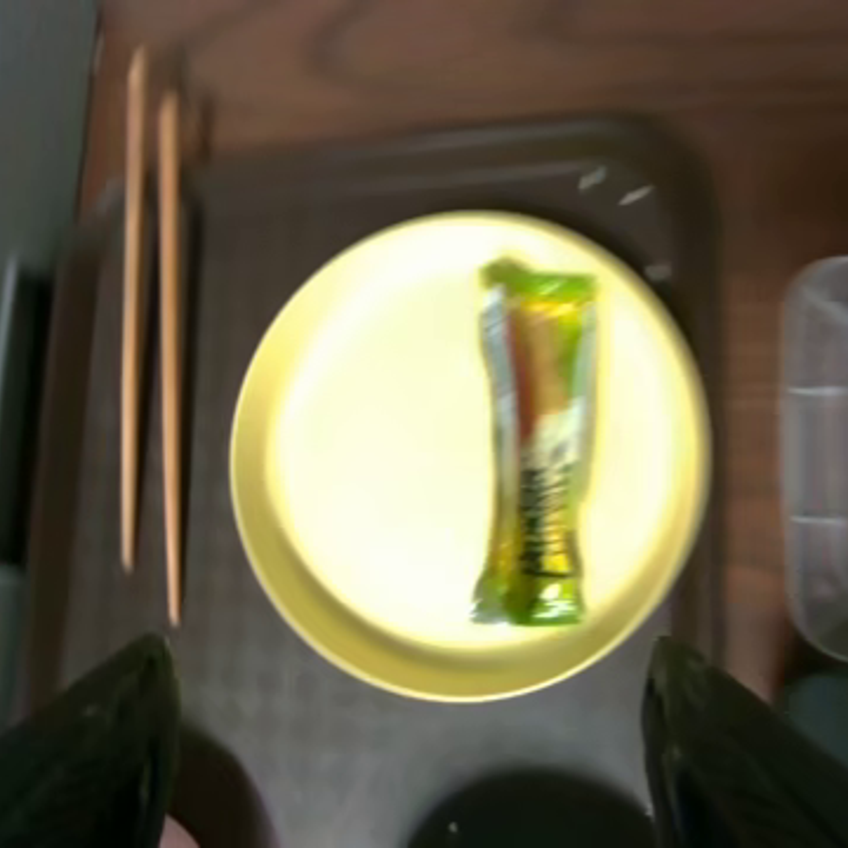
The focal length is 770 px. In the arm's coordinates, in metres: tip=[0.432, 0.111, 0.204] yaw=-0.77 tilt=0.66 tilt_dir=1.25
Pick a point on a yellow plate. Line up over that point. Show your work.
Yellow plate: pixel (363, 415)
Going straight down, the gripper lands at: (579, 595)
Error right in the picture ≈ -0.088 m
Error up in the picture ≈ 0.072 m
Picture right, in the arm's axes = (cos(yaw), sin(yaw)) = (cos(-0.77), sin(-0.77)) = (0.718, -0.696)
Picture up, in the arm's axes = (-sin(yaw), cos(yaw)) = (0.696, 0.718)
Move = error right × picture right + error up × picture up = -0.088 × (0.718, -0.696) + 0.072 × (0.696, 0.718) = (-0.013, 0.113) m
New position = tip + move = (0.432, 0.111) + (-0.013, 0.113) = (0.419, 0.224) m
Length of the move = √((-0.013)² + 0.113²) = 0.114 m
Already lined up (within 0.02 m)? 0.114 ≥ 0.02, so no
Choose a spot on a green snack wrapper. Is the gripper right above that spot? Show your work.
Green snack wrapper: pixel (535, 305)
Going straight down, the gripper lands at: (579, 595)
Error right in the picture ≈ -0.012 m
Error up in the picture ≈ 0.109 m
Picture right, in the arm's axes = (cos(yaw), sin(yaw)) = (cos(-0.77), sin(-0.77)) = (0.718, -0.696)
Picture up, in the arm's axes = (-sin(yaw), cos(yaw)) = (0.696, 0.718)
Move = error right × picture right + error up × picture up = -0.012 × (0.718, -0.696) + 0.109 × (0.696, 0.718) = (0.067, 0.087) m
New position = tip + move = (0.432, 0.111) + (0.067, 0.087) = (0.499, 0.198) m
Length of the move = √(0.067² + 0.087²) = 0.110 m
Lined up (within 0.02 m)? 0.110 ≥ 0.02, so no
